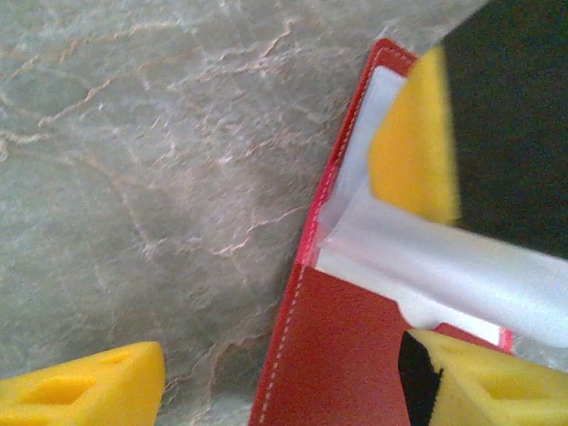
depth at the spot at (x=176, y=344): 117 millimeters
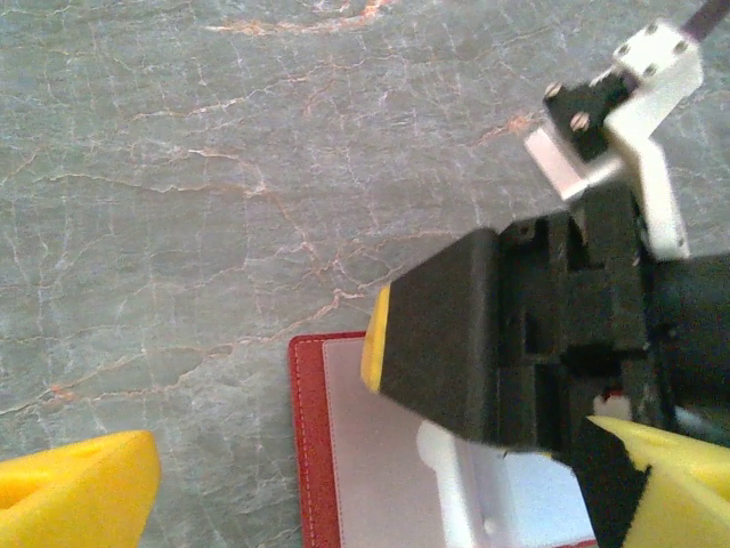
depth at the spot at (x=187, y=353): 196 millimeters
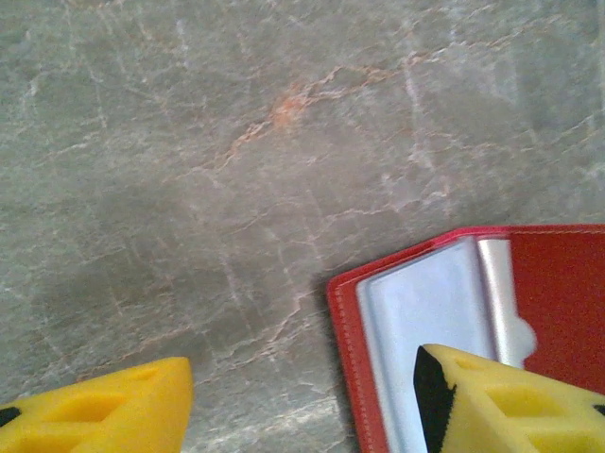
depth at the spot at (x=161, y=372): 78 millimeters
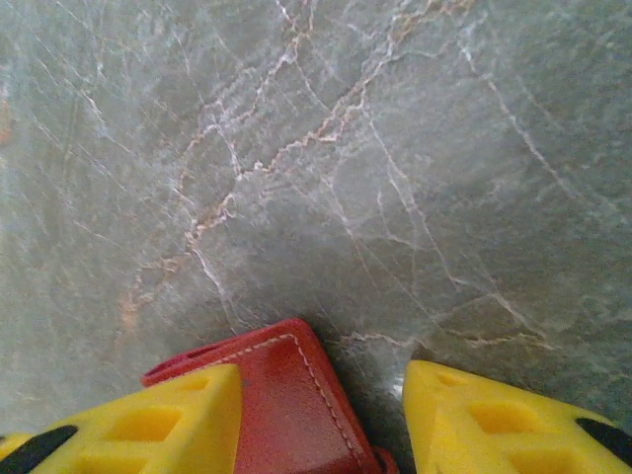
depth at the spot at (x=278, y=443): 107 millimeters
